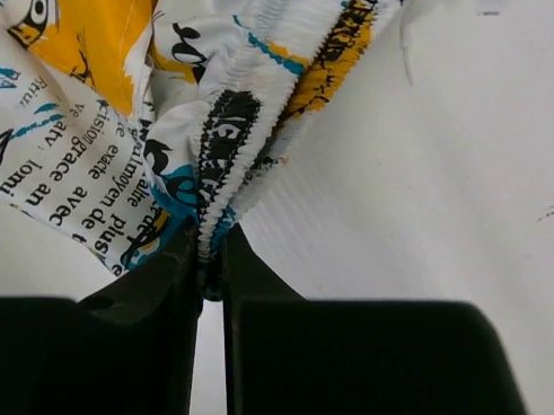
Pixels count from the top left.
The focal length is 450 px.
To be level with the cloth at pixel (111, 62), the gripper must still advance 0.08 m.
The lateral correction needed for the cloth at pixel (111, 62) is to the left.
